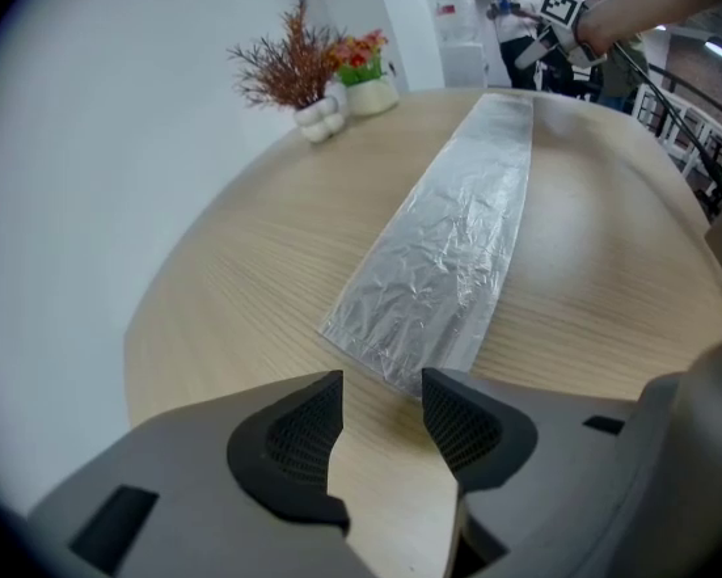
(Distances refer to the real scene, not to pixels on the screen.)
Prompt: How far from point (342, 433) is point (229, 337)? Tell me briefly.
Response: Around 14.7 cm.

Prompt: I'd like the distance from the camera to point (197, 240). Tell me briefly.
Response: Roughly 36.2 cm from the viewpoint.

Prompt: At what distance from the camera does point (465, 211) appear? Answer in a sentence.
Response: The camera is 15.0 cm from point (465, 211).

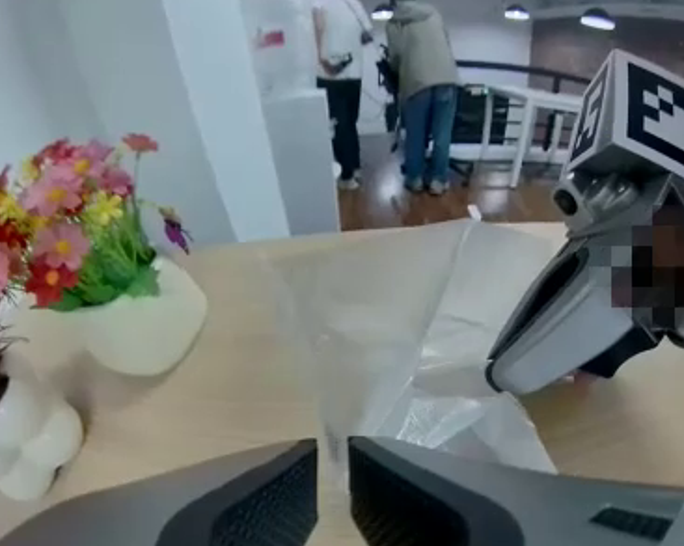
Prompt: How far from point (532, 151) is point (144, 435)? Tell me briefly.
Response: Around 359.2 cm.

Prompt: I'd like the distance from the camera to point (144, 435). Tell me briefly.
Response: Roughly 16.1 cm from the viewpoint.

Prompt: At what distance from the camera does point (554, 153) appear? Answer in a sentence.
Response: The camera is 261.1 cm from point (554, 153).

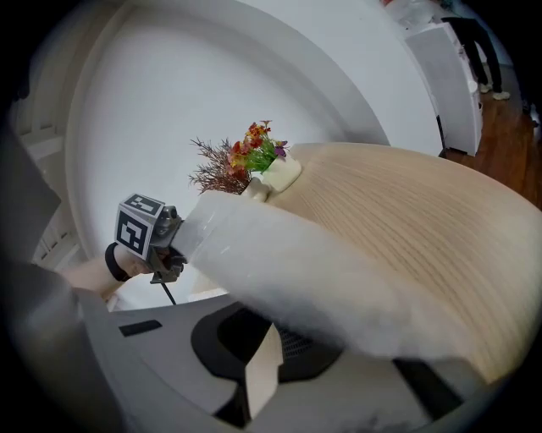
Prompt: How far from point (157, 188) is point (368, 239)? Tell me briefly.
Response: Around 109.2 cm.

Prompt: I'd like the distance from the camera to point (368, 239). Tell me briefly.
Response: Roughly 10.6 cm from the viewpoint.

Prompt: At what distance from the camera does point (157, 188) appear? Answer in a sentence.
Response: The camera is 69.7 cm from point (157, 188).

